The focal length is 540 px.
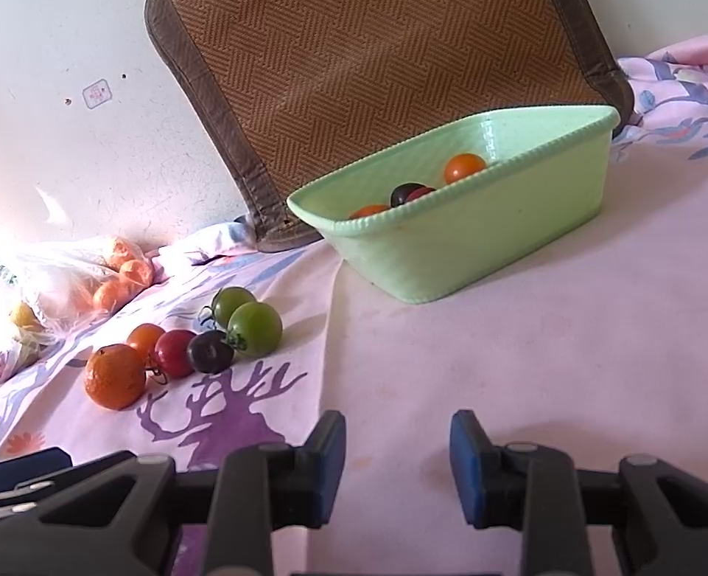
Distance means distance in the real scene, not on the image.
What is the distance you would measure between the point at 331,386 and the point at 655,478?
165 millimetres

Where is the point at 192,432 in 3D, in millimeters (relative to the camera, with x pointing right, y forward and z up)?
(-75, 240, -66)

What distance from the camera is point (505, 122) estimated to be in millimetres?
366

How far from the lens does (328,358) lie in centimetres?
25.0

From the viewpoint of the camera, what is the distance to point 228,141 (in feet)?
1.72

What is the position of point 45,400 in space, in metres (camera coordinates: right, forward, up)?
(-0.221, 0.343, -0.078)

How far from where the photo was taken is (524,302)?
23.0cm

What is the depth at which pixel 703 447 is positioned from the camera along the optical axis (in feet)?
0.41

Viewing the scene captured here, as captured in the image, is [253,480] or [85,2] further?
[85,2]

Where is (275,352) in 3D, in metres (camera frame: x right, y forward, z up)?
(-0.041, 0.282, -0.033)

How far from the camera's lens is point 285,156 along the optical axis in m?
0.53

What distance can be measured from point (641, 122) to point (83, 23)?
558mm

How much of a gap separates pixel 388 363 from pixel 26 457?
0.531 feet

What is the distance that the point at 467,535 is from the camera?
13.8cm

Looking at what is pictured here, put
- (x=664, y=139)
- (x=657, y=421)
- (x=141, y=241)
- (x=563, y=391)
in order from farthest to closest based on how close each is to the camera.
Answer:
(x=141, y=241)
(x=664, y=139)
(x=563, y=391)
(x=657, y=421)

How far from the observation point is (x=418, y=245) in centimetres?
24.1

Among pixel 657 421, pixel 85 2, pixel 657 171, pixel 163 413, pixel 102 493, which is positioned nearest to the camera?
pixel 102 493

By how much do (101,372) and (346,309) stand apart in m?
0.14

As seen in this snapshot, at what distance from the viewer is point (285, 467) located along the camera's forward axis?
0.10 meters

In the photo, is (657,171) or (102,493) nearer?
(102,493)

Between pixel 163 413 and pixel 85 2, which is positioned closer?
pixel 163 413

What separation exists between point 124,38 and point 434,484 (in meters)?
0.53

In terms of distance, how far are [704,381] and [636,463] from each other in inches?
3.39
